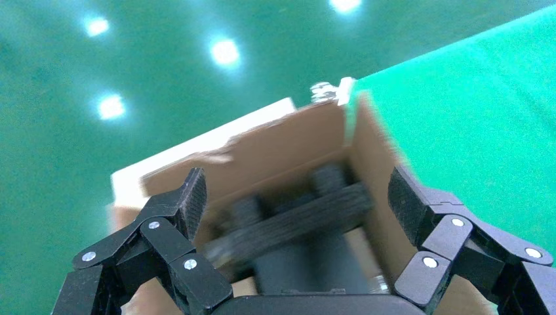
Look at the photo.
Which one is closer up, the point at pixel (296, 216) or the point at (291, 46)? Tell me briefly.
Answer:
Should be the point at pixel (296, 216).
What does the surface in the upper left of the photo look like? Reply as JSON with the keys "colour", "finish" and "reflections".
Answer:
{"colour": "dark green", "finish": "glossy", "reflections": "bright white spots of light"}
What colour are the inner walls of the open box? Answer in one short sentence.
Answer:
The inner walls of the box are brown.
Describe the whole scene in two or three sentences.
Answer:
A gripper with two dark, ridged fingers is held over an open cardboard box containing dark, blurry objects. The box sits by a shiny green surface that reflects several bright lights, with a brighter green cloth-like sheet on the right. A white flat item and a small silvery object can be seen at the box's far edge.
